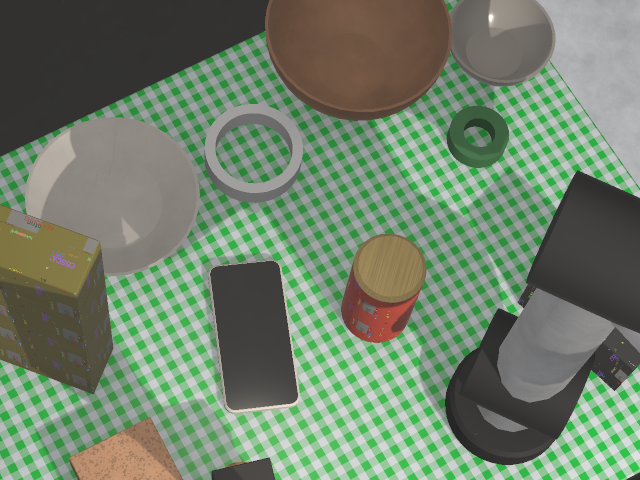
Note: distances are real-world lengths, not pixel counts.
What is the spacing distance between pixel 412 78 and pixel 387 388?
323mm

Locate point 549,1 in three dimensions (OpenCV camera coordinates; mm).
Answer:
(385, -400, 2644)

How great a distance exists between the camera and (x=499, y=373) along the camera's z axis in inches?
53.23

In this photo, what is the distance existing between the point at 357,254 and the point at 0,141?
944 millimetres

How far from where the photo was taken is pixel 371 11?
1.623 metres

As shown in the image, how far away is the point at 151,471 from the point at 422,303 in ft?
1.020

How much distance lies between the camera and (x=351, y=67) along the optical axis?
1610mm

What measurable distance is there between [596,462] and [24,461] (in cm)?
53.0

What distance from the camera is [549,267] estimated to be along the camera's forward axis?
3.488 ft

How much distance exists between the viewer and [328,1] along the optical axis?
1.616m

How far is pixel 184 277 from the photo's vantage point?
1.514 meters

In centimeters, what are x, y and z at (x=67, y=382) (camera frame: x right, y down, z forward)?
(-23.3, 13.2, 145.6)

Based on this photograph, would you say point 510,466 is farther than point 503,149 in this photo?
No

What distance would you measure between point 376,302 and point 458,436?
0.529 feet

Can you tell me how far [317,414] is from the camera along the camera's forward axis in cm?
147.3

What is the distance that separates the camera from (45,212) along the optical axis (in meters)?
1.511

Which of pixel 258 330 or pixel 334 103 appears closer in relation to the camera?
pixel 258 330

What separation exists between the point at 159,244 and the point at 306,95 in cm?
20.0

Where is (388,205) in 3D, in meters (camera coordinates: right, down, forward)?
(0.068, -0.034, 1.560)

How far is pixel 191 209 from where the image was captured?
4.977 feet

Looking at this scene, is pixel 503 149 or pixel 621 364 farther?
pixel 503 149
